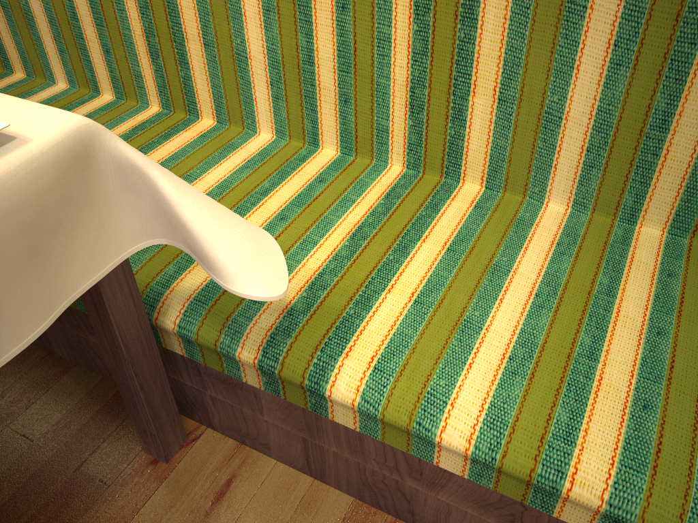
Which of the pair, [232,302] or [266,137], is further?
[266,137]

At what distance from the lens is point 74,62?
5.90 feet

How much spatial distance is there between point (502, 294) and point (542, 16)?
20.3 inches

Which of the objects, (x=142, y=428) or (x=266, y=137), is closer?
(x=142, y=428)

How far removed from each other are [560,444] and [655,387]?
20 centimetres

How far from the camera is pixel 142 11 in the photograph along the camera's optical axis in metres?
1.56

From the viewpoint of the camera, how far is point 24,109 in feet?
2.67

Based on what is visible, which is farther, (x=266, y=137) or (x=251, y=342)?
(x=266, y=137)

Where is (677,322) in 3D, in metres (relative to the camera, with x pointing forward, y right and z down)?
(1.05, 0.57, 0.11)

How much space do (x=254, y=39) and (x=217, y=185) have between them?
1.19 feet

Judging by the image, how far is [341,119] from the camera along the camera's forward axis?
4.79ft

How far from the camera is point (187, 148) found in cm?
156

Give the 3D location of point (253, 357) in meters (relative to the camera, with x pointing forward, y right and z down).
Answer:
(1.05, -0.17, 0.17)

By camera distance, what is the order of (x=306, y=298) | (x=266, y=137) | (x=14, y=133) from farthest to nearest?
1. (x=266, y=137)
2. (x=306, y=298)
3. (x=14, y=133)

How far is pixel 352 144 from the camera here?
4.88 feet

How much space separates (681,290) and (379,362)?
1.91ft

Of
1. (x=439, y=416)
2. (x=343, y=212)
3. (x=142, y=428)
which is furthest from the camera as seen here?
(x=343, y=212)

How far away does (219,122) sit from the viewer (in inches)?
65.2

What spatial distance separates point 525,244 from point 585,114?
0.27m

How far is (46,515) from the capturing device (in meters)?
1.17

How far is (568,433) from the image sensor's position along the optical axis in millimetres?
889

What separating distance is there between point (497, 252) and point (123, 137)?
1.03m

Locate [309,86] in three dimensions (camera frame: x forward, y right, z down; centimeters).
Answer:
(145, -10, -42)
